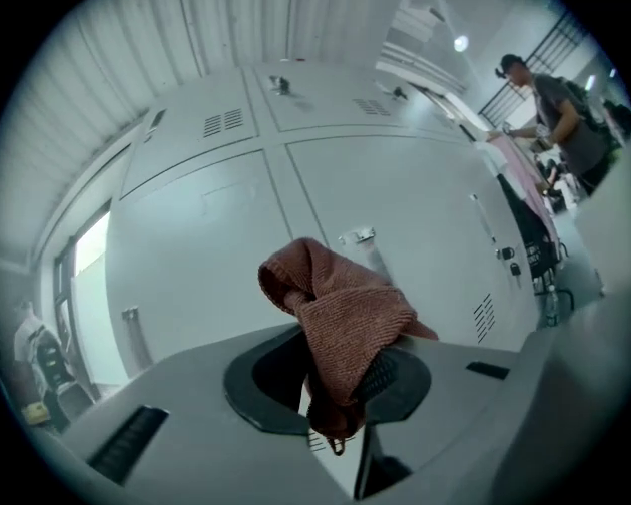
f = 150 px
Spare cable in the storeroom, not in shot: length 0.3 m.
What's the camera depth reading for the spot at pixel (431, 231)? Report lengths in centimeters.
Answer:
approximately 16.8 centimetres
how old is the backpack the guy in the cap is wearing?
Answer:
Can't tell the backpack's age from a photo.
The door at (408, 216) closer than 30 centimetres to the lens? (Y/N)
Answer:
Y
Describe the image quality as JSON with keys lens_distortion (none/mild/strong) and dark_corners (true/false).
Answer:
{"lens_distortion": "strong", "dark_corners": true}
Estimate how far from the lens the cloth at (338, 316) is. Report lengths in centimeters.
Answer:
approximately 8.0 centimetres
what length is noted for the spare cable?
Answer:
0.3 m
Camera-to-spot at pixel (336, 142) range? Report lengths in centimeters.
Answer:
approximately 18.4 centimetres
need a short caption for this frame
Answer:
Gripper holding a cloth by metal lockers
